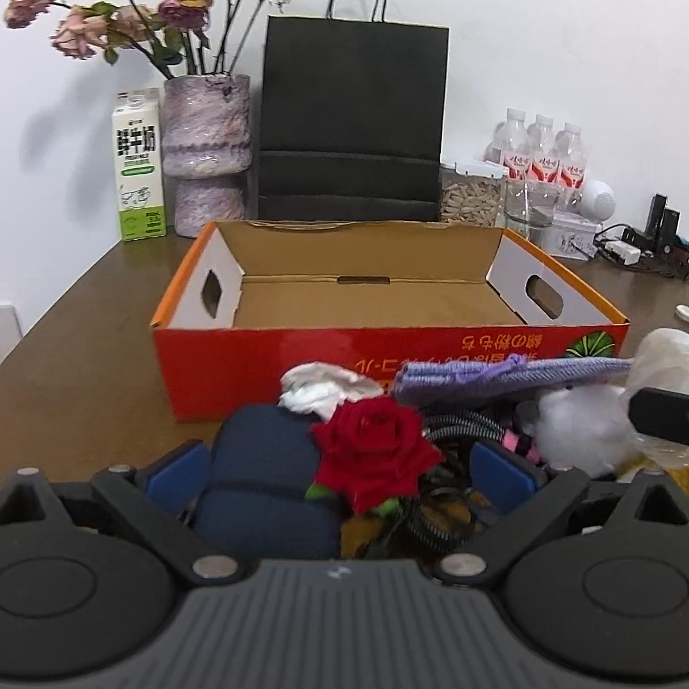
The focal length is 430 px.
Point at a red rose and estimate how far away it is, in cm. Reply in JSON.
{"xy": [374, 449], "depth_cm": 18.5}
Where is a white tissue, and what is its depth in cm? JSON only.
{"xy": [317, 388], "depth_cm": 22.3}
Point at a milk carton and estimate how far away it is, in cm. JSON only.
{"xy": [134, 121], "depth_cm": 50.7}
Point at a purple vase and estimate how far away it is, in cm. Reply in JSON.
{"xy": [207, 111], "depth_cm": 49.2}
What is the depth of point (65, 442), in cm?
23.7
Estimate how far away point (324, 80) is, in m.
0.50
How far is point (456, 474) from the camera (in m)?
0.22
